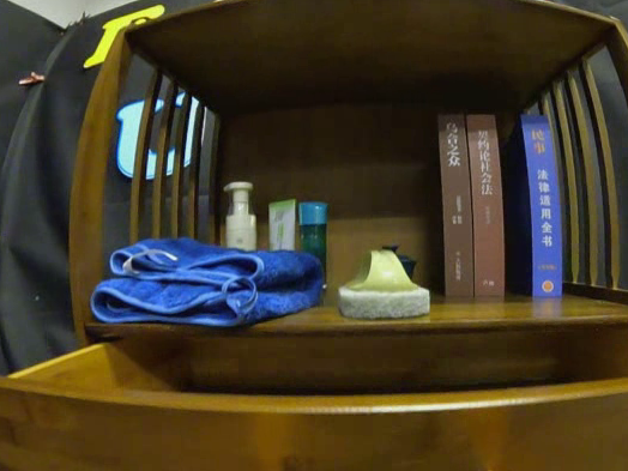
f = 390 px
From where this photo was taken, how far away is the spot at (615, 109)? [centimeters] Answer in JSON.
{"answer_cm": 82.6}

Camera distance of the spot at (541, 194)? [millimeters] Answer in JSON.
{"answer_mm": 427}

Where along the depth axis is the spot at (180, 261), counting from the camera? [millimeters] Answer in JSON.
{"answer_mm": 377}

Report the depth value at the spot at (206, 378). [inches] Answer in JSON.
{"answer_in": 16.7}

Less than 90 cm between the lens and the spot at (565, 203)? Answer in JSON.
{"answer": true}

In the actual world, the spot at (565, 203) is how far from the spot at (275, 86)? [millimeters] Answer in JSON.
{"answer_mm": 476}

